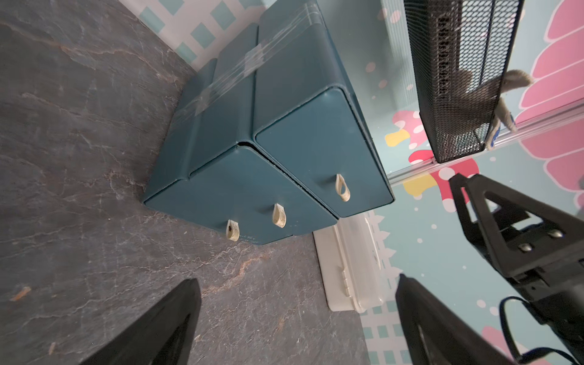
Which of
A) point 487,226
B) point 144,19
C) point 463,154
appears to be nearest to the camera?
point 487,226

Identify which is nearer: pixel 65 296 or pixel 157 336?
pixel 157 336

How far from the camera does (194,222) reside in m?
0.249

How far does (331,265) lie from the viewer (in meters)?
0.496

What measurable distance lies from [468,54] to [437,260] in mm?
602

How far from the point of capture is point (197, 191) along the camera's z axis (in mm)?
192

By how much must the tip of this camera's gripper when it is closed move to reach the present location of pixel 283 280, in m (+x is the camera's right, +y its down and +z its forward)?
(-0.021, 0.125, 0.275)

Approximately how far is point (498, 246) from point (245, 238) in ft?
0.936

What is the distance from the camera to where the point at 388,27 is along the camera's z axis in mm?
390

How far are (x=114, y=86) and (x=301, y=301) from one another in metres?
0.425

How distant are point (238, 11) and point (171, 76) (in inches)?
5.94

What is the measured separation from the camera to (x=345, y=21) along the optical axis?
373 mm

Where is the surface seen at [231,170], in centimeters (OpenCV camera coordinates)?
(-5.2, -0.5, 16.9)

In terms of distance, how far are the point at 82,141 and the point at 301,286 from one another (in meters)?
0.393

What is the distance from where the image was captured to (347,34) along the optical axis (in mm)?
391

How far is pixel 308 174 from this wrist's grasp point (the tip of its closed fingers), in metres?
0.109

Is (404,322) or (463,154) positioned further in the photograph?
(463,154)

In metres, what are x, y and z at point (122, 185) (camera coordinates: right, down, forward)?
(-0.173, 0.008, 0.203)

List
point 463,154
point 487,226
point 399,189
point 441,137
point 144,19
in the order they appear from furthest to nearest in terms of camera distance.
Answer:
point 399,189 > point 463,154 > point 441,137 > point 144,19 > point 487,226

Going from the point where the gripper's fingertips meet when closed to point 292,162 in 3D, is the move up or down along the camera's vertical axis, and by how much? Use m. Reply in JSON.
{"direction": "up", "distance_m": 0.062}

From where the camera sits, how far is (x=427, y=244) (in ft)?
2.231

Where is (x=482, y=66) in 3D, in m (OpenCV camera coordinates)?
(0.248, -0.136, 0.268)

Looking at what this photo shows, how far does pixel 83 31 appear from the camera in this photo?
0.223 meters

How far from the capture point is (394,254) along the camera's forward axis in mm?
720

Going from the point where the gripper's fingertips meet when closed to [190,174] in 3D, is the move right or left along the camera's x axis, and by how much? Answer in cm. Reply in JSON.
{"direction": "left", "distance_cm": 8.9}

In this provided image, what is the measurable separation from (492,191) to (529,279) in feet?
0.239

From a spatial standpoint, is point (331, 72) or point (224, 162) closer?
point (331, 72)
